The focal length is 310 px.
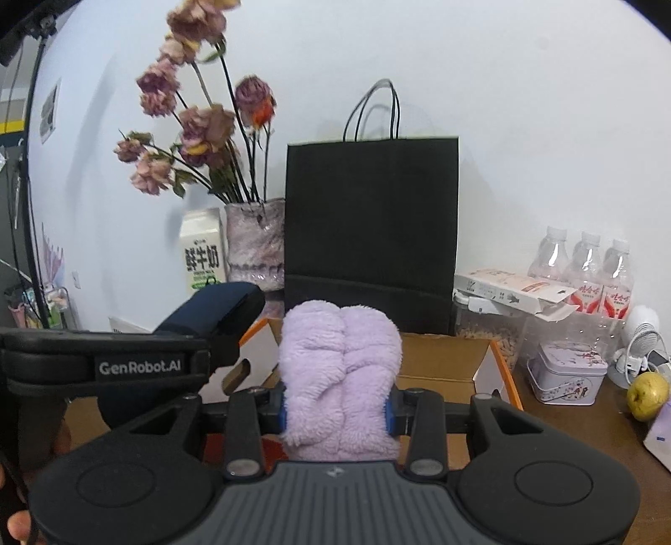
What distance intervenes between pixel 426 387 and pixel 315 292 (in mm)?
211

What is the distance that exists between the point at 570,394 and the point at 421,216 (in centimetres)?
31.7

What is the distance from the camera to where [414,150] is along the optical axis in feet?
1.13

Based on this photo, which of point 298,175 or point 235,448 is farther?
point 298,175

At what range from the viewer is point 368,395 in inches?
4.19

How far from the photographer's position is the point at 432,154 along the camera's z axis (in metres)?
0.33

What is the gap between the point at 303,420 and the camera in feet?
0.32

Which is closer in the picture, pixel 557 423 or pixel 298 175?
pixel 557 423

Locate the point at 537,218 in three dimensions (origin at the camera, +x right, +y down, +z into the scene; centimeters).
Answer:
(31.2, -13.1, 39.9)

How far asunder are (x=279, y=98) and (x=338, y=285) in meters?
0.39

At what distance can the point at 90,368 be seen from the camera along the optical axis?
0.251ft

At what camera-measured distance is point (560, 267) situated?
0.38 meters

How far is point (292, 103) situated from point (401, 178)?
0.979 ft

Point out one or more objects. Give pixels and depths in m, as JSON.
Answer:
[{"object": "cardboard box", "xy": [440, 352], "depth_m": 0.400}]

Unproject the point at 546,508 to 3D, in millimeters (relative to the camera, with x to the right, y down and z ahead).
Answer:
(38, 37, 37)

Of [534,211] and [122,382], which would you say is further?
[534,211]

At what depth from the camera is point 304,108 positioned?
489 millimetres

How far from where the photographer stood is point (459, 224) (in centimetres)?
45.7
